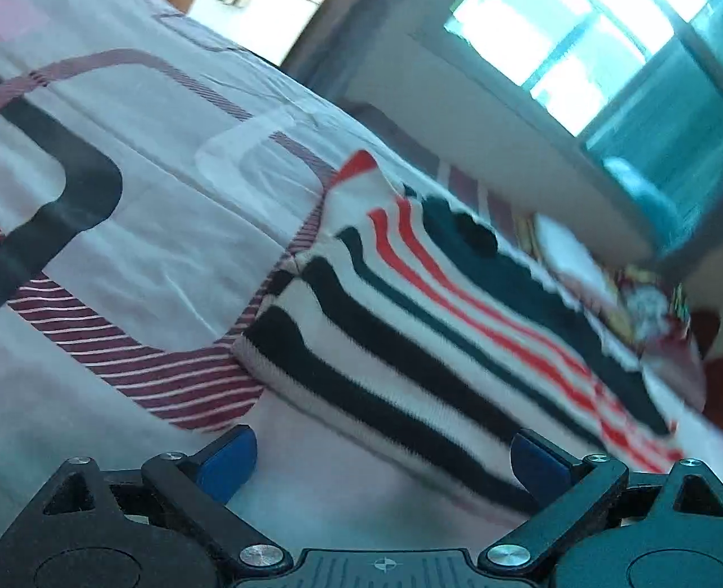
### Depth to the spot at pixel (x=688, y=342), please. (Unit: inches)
53.1 in

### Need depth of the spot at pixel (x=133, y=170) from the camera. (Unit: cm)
19.3 cm

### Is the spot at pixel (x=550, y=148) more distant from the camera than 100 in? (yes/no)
No

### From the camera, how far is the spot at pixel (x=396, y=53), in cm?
161.6 cm

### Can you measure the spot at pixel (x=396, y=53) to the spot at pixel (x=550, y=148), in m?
0.822 m

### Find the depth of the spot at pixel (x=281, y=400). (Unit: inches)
6.2 in

